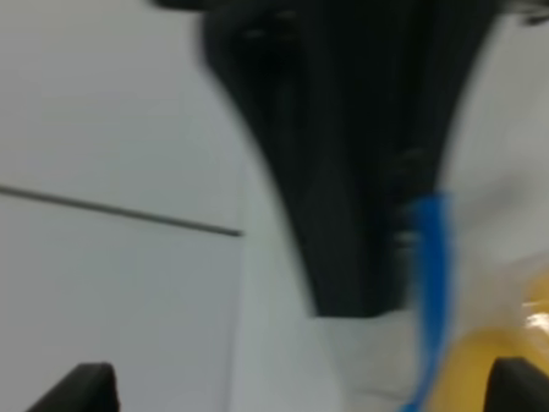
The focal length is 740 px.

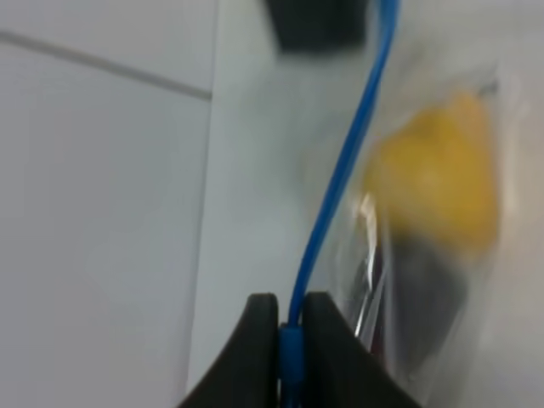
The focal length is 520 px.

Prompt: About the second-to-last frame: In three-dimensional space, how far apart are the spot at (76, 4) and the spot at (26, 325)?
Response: About 267mm

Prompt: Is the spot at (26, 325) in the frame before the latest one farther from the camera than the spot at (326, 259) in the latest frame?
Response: Yes

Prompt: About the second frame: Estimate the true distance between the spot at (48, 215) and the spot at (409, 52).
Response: About 302mm

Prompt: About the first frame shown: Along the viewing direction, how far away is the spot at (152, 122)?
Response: About 591mm

